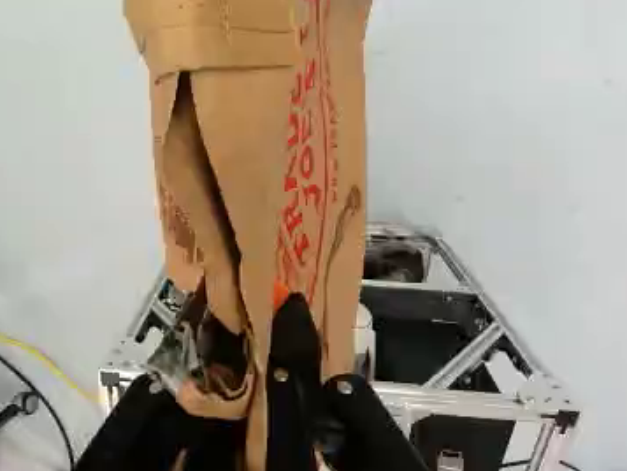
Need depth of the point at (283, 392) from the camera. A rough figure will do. ~13 centimeters
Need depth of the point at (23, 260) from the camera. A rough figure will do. ~103 centimeters
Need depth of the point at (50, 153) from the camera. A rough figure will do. ~92 centimeters
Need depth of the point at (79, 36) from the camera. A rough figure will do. ~82 centimeters
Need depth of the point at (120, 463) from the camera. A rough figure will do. ~10 centimeters
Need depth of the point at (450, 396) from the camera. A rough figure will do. ~52 centimeters
